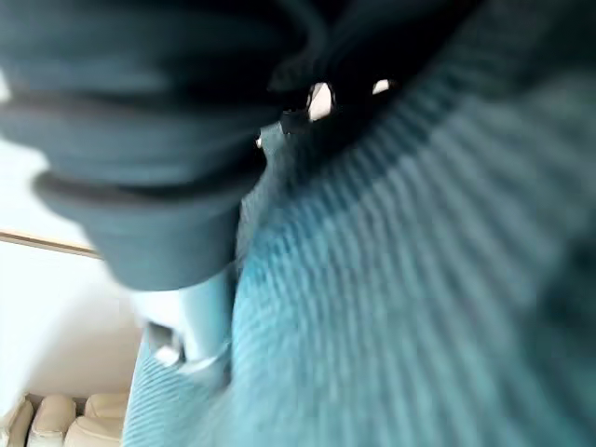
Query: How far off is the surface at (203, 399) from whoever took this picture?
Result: 91 mm
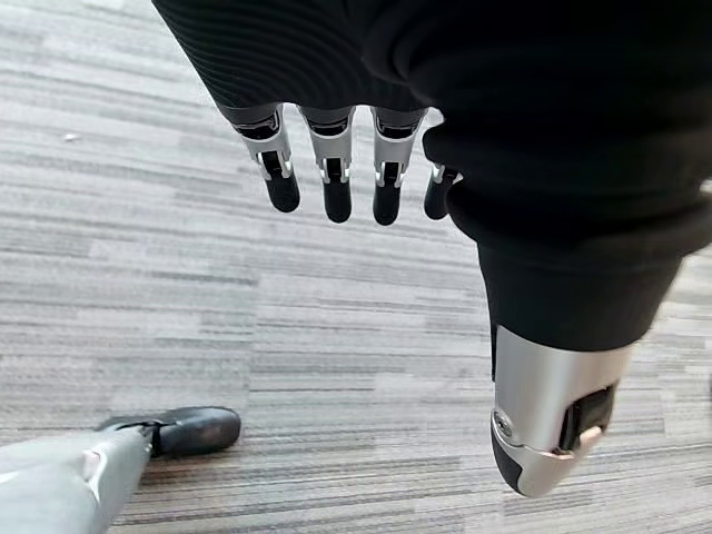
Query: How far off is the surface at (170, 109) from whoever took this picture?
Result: 628 mm
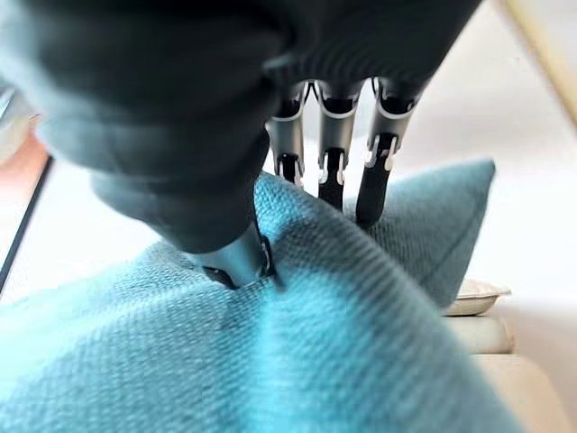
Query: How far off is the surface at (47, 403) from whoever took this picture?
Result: 89 mm
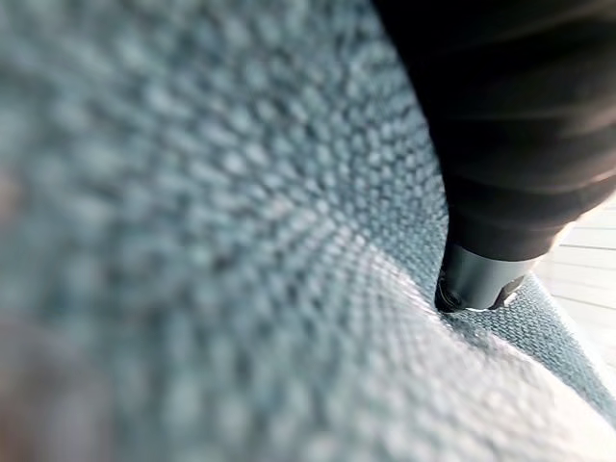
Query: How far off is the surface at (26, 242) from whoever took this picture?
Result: 31 mm
